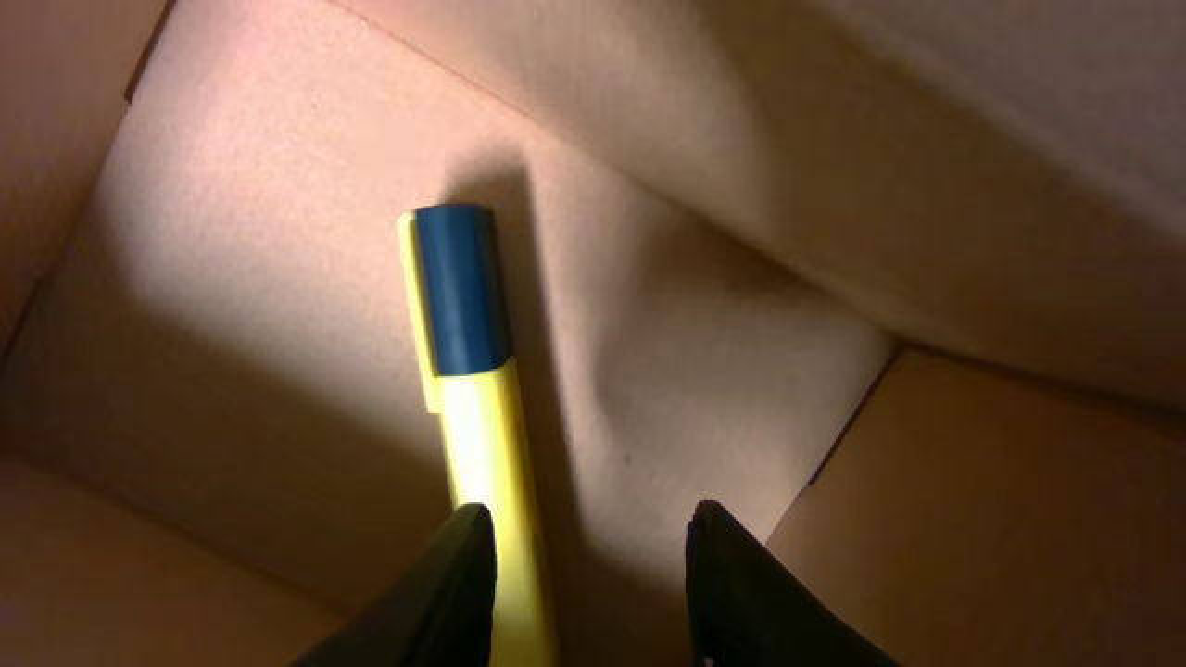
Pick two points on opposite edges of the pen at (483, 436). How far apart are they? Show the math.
True size ≈ 1.7 cm
Edges: (445, 442), (523, 430)
Size in the image = √((523 - 445)² + (442 - 430)²) = 79 px
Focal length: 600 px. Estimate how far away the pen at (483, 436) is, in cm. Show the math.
Depth = focal length · true size / size in the image = 600 · 1.7 / 79 = 12.9 cm
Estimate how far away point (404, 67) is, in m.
0.14
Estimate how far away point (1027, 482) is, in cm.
9.7
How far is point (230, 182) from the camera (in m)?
0.14
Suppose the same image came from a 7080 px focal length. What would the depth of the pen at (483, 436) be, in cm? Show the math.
Depth = focal length · true size / size in the image = 7080 · 1.7 / 79 = 152.4 cm
